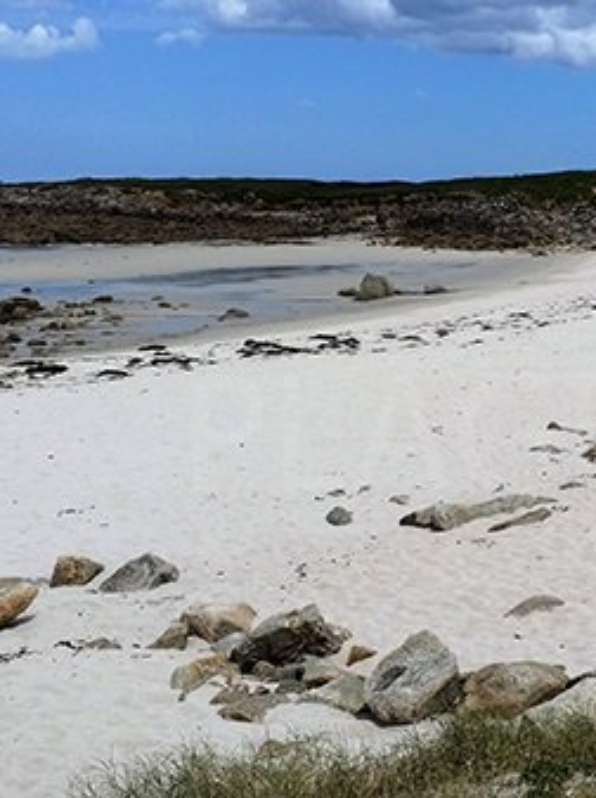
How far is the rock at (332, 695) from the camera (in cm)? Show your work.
Opposite edges: (305, 696), (366, 696)
Actual size ≈ 36.7 cm
Apparent size = 366 - 305 = 61 px
Focal length ≈ 1260 px
Depth = focal length × actual size / apparent size = 1260 × 36.7 / 61 = 758.1 cm
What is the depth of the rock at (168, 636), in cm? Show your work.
Opposite edges: (155, 650), (184, 622)
Actual size ≈ 28.5 cm
Apparent size = √((184 - 155)² + (650 - 622)²) = 40 px
Depth = focal length × actual size / apparent size = 1260 × 28.5 / 40 = 897.8 cm
